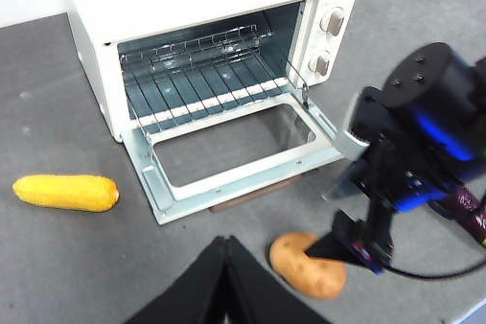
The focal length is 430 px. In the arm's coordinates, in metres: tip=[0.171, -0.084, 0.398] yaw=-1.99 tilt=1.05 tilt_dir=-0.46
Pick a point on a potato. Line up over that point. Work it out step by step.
Potato: pixel (306, 264)
Going straight down, the gripper lands: below the picture
Offset right in the picture ≈ 0.113 m
Offset up in the picture ≈ 0.179 m
Picture right, in the arm's axes = (cos(yaw), sin(yaw)) = (cos(-1.99), sin(-1.99)) = (-0.407, -0.913)
Picture up, in the arm's axes = (-sin(yaw), cos(yaw)) = (0.913, -0.407)
Move = offset right × picture right + offset up × picture up = 0.113 × (-0.407, -0.913) + 0.179 × (0.913, -0.407) = (0.117, -0.176) m
Goal = tip + move = (0.171, -0.084) + (0.117, -0.176) = (0.288, -0.260) m
Length of the move = √(0.117² + (-0.176)²) = 0.211 m
Lined up before the move (within 0.02 m)? 0.211 ≥ 0.02, so no
